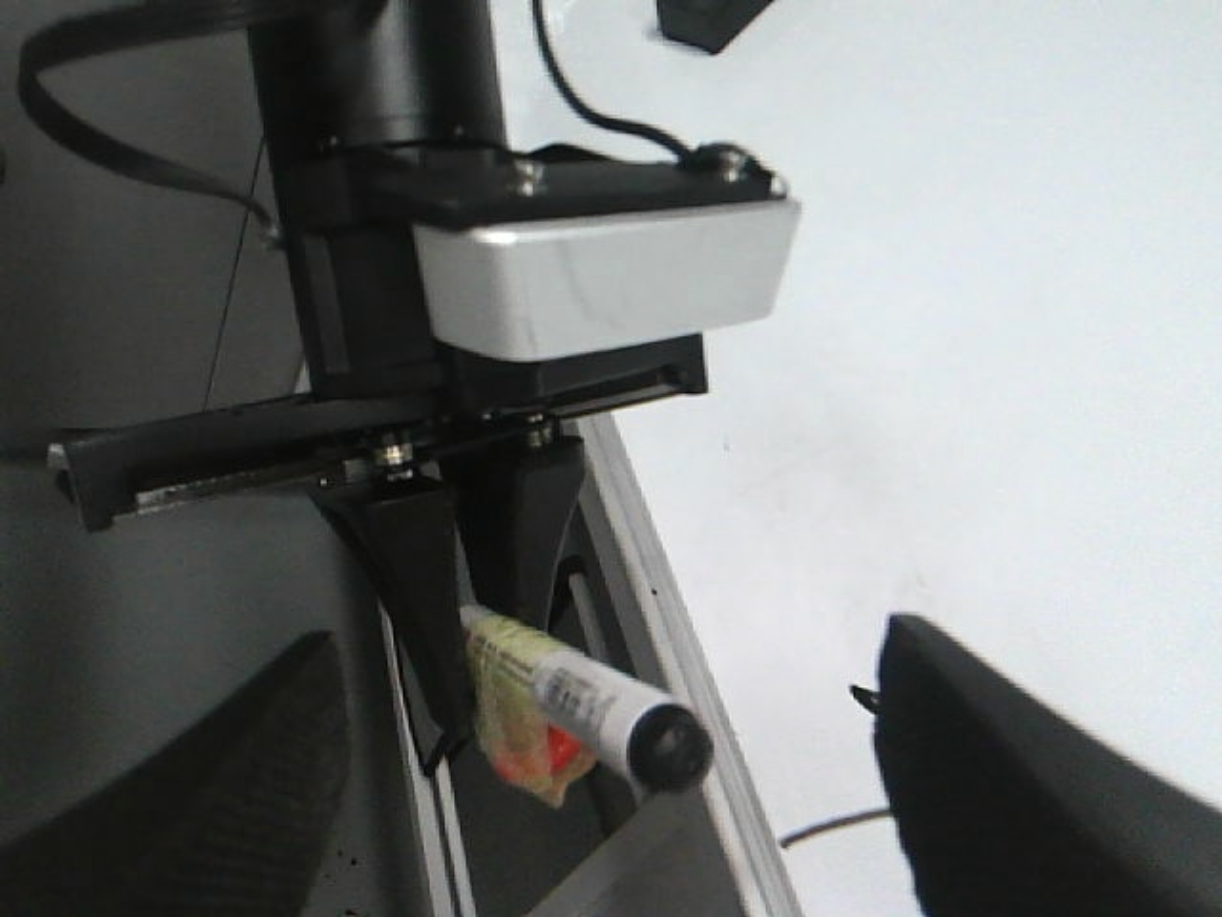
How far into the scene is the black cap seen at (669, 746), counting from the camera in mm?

169

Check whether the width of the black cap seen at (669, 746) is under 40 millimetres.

yes

